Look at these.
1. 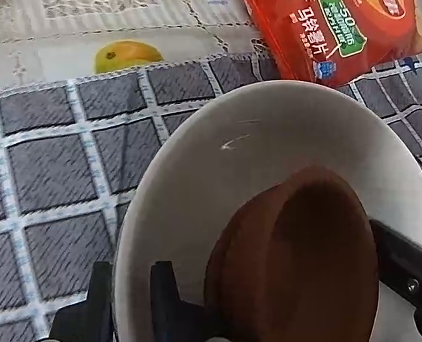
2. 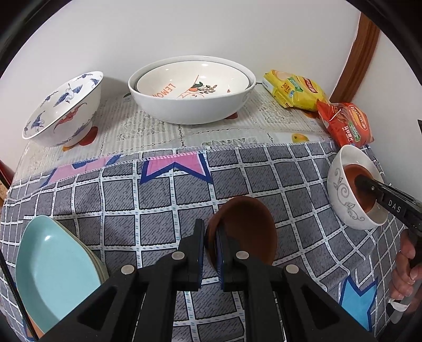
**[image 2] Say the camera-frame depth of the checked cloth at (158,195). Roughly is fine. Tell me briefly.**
About 17 centimetres from the camera.

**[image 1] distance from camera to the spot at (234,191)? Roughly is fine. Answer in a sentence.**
Its depth is about 13 centimetres.

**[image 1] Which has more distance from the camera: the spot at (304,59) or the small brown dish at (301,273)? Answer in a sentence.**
The spot at (304,59) is further.

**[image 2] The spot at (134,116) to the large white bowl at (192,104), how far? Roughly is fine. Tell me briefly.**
Estimated: 14 centimetres.

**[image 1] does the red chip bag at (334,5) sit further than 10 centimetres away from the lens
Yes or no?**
Yes.

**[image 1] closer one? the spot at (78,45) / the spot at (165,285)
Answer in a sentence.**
The closer one is the spot at (165,285).

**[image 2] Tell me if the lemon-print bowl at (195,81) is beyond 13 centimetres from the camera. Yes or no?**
Yes.

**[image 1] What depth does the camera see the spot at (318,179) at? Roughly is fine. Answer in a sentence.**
It's roughly 12 centimetres from the lens.

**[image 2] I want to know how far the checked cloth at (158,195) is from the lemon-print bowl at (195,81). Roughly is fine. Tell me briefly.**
Looks like 24 centimetres.

